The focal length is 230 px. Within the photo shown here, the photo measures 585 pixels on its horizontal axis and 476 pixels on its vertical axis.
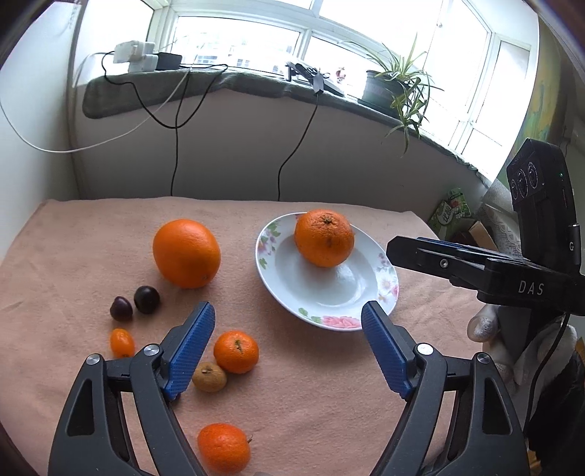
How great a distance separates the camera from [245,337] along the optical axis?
0.168 m

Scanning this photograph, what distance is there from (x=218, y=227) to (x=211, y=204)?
0.057 m

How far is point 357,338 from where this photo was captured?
0.217 metres

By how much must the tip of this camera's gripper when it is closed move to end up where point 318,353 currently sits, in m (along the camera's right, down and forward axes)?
(0.029, 0.070, 0.065)

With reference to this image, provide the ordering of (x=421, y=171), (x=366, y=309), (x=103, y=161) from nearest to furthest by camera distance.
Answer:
(x=366, y=309)
(x=103, y=161)
(x=421, y=171)

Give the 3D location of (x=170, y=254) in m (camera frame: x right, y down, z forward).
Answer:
(-0.106, 0.010, 0.183)

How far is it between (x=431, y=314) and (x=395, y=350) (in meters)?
0.260

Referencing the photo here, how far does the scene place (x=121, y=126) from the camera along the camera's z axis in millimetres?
306

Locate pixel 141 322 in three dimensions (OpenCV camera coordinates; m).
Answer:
(-0.139, 0.075, 0.171)

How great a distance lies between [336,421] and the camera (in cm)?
14.6

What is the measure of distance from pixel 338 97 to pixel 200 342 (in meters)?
0.515

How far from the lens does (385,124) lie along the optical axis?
0.471 meters

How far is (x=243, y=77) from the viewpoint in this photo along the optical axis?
0.329 metres

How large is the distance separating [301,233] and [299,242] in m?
0.011

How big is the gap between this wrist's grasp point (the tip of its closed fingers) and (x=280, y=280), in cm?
10.6

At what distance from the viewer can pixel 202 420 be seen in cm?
12.5

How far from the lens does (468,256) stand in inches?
3.49

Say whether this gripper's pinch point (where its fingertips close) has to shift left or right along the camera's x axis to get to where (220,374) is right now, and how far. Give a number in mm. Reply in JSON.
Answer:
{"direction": "left", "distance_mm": 51}

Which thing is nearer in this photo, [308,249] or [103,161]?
[308,249]

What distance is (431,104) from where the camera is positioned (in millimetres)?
1234

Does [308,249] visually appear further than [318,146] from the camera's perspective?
No

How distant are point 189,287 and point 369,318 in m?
0.165

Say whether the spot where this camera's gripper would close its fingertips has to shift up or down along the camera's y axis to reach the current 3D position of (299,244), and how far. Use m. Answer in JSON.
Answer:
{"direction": "up", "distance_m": 0.034}

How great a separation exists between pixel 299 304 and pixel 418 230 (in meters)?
0.371

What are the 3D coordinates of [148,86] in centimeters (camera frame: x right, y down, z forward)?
(-25.5, -28.7, 27.6)

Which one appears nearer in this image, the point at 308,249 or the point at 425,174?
the point at 308,249

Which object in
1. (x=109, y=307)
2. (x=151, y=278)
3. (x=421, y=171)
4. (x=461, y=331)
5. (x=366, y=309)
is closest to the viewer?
(x=366, y=309)
